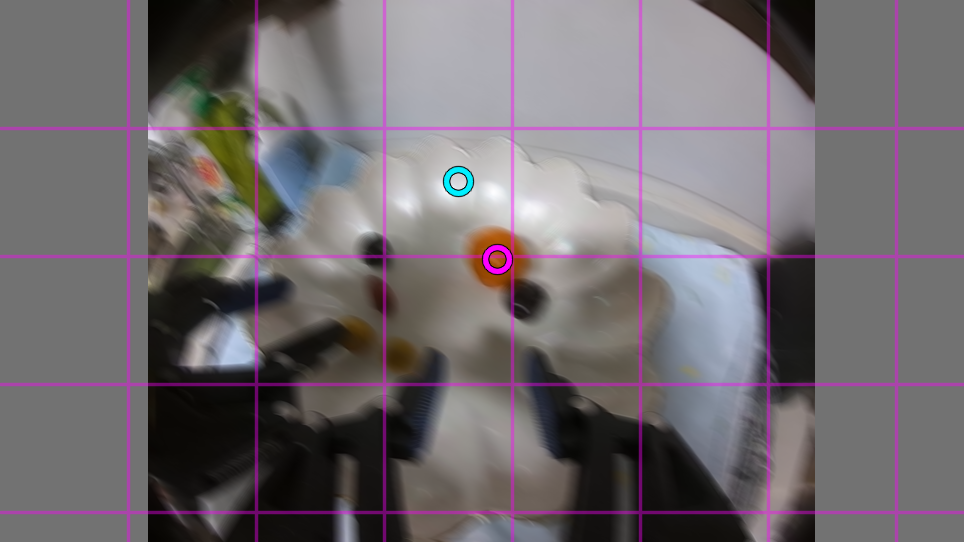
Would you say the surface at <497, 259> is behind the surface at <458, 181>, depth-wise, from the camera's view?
No.

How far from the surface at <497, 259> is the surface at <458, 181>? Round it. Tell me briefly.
Roughly 10 cm in a straight line.

